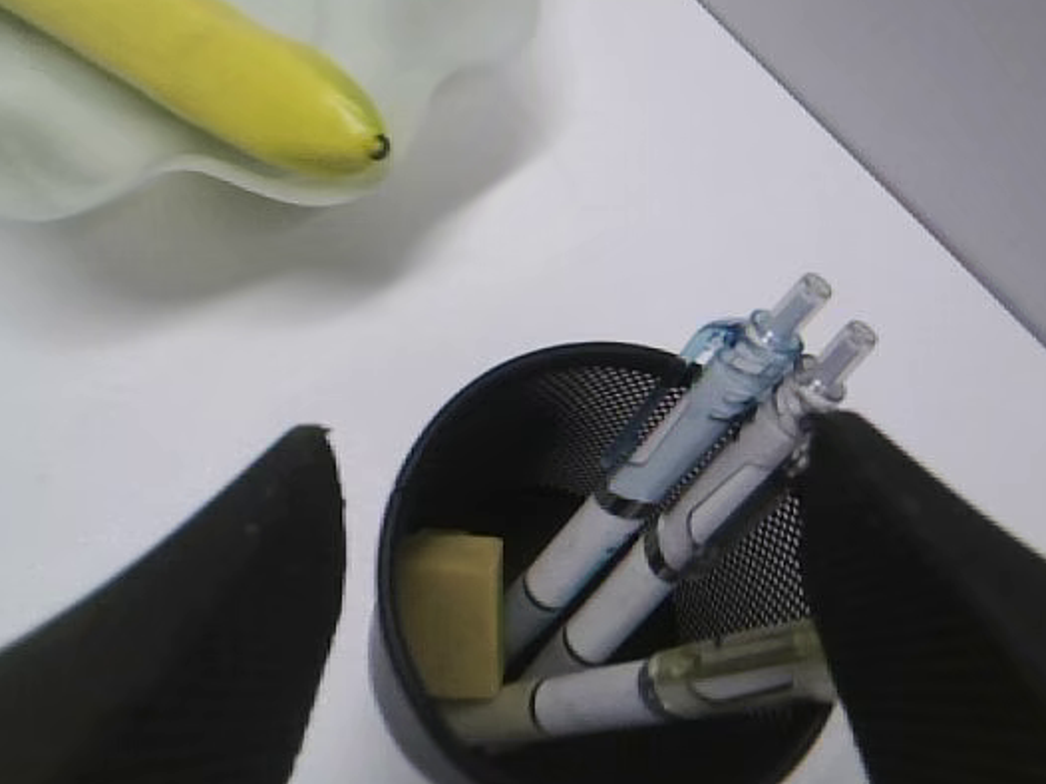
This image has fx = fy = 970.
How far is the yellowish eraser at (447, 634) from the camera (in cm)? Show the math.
True size ≈ 3.2 cm
Edge pixels: (446, 531), (449, 701)
Size in the image = √((449 - 446)² + (701 - 531)²) = 170 px
Depth = focal length × true size / size in the image = 970 × 3.2 / 170 = 18.3 cm
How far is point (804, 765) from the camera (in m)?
0.24
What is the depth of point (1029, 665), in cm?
7.0
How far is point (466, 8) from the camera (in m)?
0.30
